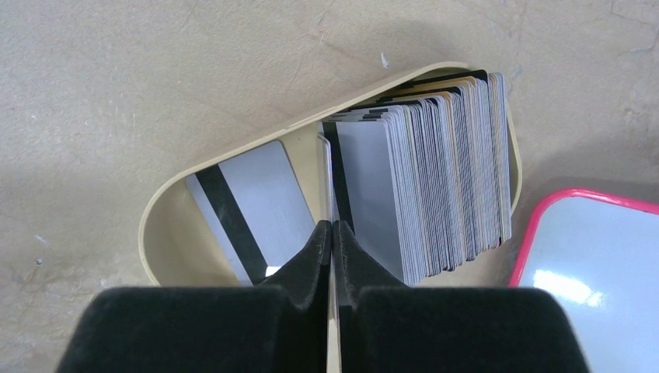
depth of the spot at (x=100, y=197)
Use cm. -> 17.5 cm
What's nearer the camera in this picture, the spot at (x=435, y=108) or the spot at (x=165, y=227)? -> the spot at (x=435, y=108)
Report the depth value at the spot at (x=282, y=99). Use cm. -> 18.4 cm
From this vantage point, how far off is the spot at (x=259, y=245)? Use cm. -> 19.7 cm
Determine whether the spot at (x=619, y=49) is located at a distance greater than 9 cm from the camera. Return a boolean. -> true
Report the depth value at the spot at (x=550, y=18). Use cm. -> 20.9 cm
Distance between the spot at (x=282, y=99) and the spot at (x=435, y=108) please
Use cm. -> 8.3 cm
